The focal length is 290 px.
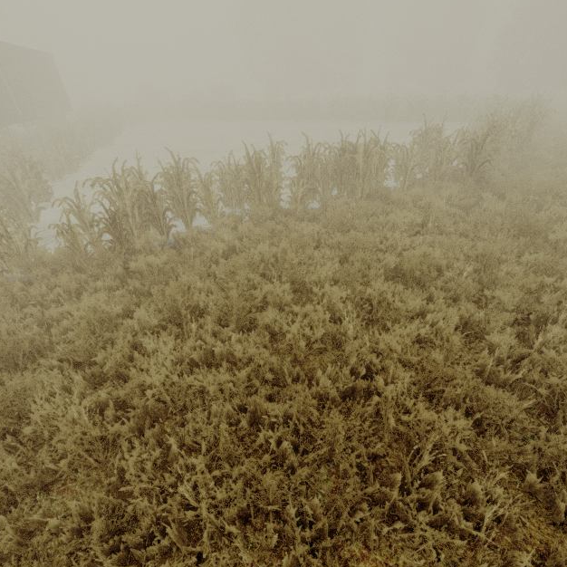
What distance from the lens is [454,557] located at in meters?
2.10

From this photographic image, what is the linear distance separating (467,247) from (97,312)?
6.40 metres

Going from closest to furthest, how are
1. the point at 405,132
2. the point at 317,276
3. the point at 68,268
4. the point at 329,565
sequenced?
1. the point at 329,565
2. the point at 317,276
3. the point at 68,268
4. the point at 405,132

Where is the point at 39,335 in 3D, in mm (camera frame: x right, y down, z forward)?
(-3641, 774, 4331)

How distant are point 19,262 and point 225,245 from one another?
12.8 ft

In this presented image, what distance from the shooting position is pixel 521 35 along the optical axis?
98.2 feet

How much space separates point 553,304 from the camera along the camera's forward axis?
166 inches

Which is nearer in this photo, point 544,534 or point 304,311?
point 544,534

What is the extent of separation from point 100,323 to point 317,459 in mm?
3638

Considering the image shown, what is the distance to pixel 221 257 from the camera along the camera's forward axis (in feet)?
20.8

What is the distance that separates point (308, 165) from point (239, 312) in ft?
19.3

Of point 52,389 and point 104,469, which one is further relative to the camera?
point 52,389

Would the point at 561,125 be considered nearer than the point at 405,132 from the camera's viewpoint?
Yes

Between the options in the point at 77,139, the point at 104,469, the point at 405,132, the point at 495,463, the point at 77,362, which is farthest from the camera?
the point at 405,132

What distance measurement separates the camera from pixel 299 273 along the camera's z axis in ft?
16.6

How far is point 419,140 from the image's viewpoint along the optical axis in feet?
35.2
